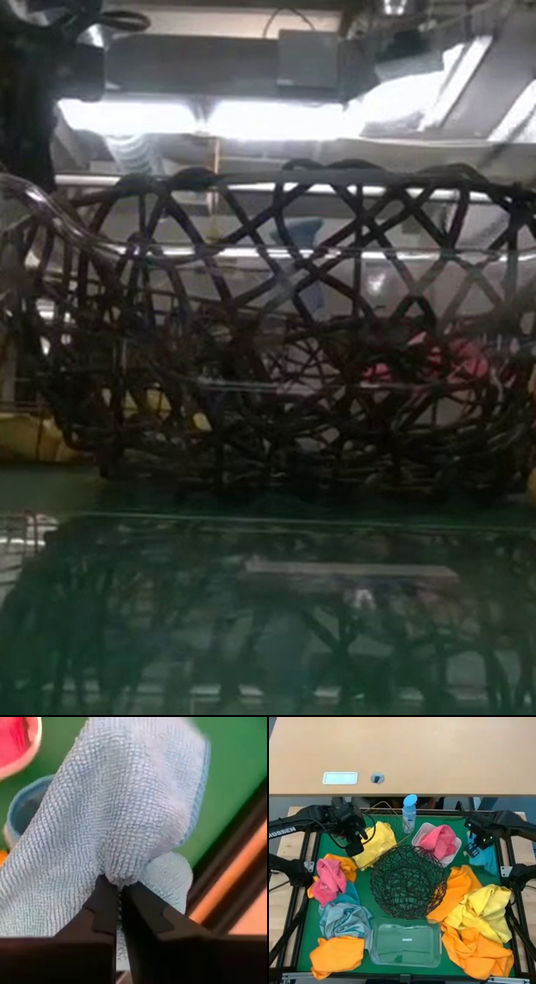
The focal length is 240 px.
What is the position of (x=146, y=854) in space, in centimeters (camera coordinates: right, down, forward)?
(0.5, 0.2, 9.7)

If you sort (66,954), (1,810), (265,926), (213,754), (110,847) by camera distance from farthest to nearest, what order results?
(265,926) > (213,754) > (1,810) > (110,847) > (66,954)

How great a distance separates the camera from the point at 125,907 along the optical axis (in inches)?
3.38

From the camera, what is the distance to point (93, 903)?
0.075 meters

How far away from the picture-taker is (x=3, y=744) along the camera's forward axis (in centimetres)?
17.2

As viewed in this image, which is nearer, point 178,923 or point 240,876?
point 178,923

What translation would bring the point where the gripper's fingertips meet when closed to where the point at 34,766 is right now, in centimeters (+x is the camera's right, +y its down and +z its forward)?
(-8.0, -9.5, 9.4)

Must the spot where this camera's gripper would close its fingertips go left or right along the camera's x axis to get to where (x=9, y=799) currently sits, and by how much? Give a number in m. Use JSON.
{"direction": "left", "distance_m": 0.103}

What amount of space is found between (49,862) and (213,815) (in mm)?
206

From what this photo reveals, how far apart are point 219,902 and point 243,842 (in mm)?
71

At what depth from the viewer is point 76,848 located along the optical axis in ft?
0.357

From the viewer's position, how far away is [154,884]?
0.344ft

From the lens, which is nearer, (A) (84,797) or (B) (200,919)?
(A) (84,797)

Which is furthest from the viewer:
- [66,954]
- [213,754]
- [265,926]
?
[265,926]

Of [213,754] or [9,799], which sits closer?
[9,799]

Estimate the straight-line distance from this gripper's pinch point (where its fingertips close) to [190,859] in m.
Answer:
0.177

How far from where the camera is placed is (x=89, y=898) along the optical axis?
7.9 centimetres

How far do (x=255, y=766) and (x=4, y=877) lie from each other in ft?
0.890

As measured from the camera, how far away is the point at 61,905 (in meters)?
0.108

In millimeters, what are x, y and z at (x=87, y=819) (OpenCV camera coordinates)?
(-21, -14, 107)

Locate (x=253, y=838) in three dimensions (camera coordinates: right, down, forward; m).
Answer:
(0.126, -0.013, 0.282)

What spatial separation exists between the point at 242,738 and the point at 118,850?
231 mm

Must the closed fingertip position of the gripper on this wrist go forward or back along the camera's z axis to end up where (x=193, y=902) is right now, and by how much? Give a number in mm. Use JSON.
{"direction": "forward", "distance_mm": 159}

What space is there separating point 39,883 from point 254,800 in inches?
9.89

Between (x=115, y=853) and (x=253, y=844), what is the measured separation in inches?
9.25

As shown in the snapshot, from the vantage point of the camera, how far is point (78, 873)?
108mm

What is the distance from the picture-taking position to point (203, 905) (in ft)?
0.921
